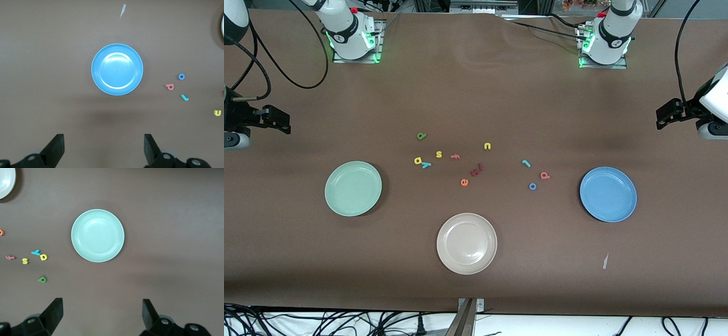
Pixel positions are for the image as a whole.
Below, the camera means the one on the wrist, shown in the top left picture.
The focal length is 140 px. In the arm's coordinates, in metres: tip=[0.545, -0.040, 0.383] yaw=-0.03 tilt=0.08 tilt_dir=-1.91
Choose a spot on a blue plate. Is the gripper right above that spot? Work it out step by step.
Blue plate: pixel (117, 69)
Where the gripper would land: (112, 85)
Error right in the image ~ 0.019 m
Error up in the image ~ 0.063 m
Image right, in the arm's axes = (cos(yaw), sin(yaw)) = (cos(-0.03), sin(-0.03)) = (1.000, -0.030)
Image up, in the arm's axes = (-sin(yaw), cos(yaw)) = (0.030, 1.000)
Move = error right * image right + error up * image up = 0.019 * (1.000, -0.030) + 0.063 * (0.030, 1.000) = (0.021, 0.062) m
Target = tip + move = (0.545, -0.040) + (0.021, 0.062) = (0.566, 0.022) m
Distance to move = sqrt(0.021**2 + 0.062**2) = 0.065 m
Lined up (within 0.02 m)? 0.065 >= 0.02, so no
